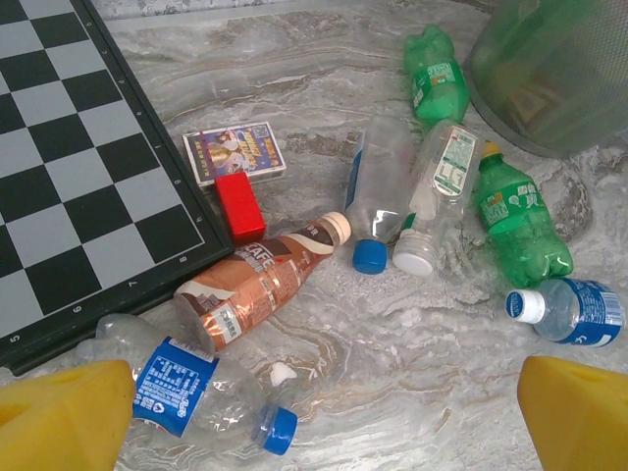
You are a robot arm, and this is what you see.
<question>i wonder if the brownish bottle is wider than 1.3 in
True or false?</question>
<answer>true</answer>
<question>What distance is the chessboard from the camera at, in inches? Digits only.</question>
<answer>12.5</answer>
<question>What is the distance between the camera and the brownish bottle, in inches? Digits only.</question>
<answer>11.3</answer>
